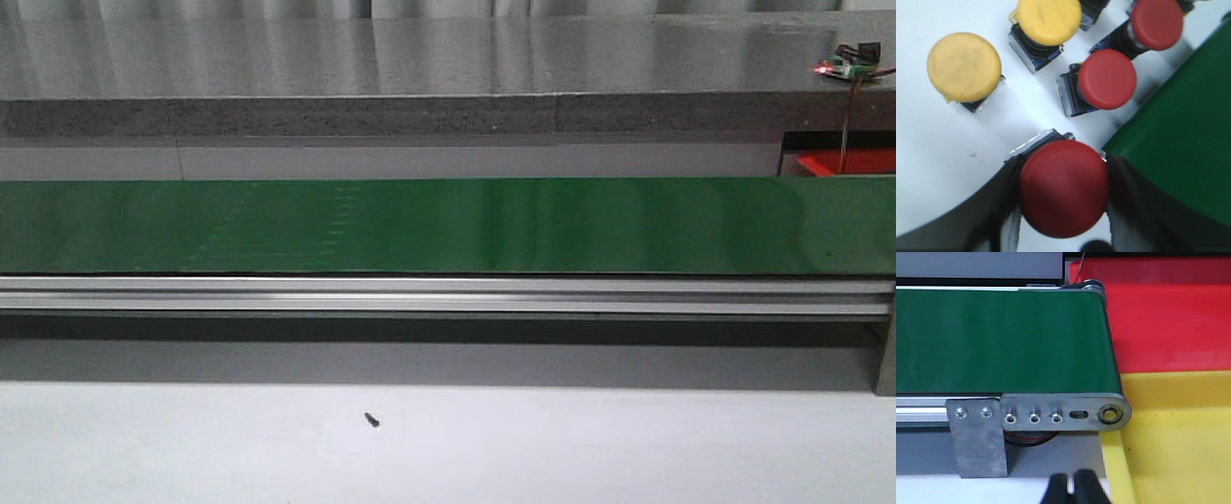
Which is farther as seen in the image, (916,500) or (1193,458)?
(1193,458)

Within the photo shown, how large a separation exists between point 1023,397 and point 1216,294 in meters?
0.373

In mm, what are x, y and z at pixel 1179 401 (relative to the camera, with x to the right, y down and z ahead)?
(96, 19, 361)

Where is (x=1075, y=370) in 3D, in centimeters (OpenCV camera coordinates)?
(0.8, -0.5, 29.1)

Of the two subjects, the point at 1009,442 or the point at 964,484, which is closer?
the point at 964,484

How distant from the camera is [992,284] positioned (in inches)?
22.50

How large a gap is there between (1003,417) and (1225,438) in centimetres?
17.5

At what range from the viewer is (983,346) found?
0.314 meters

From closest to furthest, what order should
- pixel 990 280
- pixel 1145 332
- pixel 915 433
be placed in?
pixel 915 433
pixel 1145 332
pixel 990 280

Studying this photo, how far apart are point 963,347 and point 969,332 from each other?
0.071 ft

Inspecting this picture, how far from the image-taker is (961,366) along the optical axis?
11.55 inches

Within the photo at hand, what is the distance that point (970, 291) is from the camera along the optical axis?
1.263 ft

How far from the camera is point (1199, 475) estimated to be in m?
0.305

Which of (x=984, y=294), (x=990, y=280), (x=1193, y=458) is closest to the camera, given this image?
(x=1193, y=458)

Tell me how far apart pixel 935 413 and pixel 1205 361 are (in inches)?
10.50

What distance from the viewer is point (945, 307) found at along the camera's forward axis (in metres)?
0.361

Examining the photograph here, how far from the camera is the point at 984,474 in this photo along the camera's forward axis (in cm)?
30.2

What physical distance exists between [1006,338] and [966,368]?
0.046 m

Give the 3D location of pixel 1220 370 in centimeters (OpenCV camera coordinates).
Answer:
(12.8, -0.6, 35.8)

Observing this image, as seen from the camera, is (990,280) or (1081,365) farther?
(990,280)

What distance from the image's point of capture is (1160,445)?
1.075ft

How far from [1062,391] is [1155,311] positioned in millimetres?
276

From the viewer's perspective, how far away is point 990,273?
1.854ft
